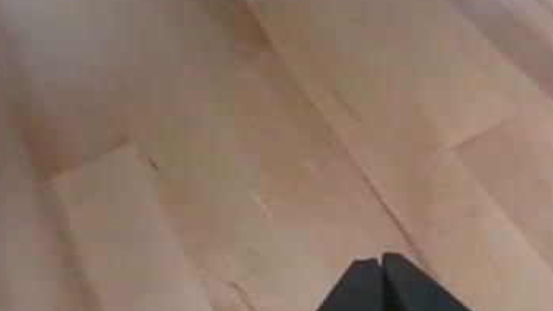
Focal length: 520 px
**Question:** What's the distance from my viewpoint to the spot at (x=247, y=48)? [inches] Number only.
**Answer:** 11.8

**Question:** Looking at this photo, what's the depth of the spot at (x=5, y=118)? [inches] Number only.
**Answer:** 11.2

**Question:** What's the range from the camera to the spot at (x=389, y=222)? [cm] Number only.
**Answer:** 23.5

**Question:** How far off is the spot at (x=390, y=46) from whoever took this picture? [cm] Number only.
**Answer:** 29.3

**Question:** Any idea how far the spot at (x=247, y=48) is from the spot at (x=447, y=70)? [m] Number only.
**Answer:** 0.113

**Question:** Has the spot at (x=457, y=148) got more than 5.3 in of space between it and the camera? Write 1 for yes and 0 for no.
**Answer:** 1

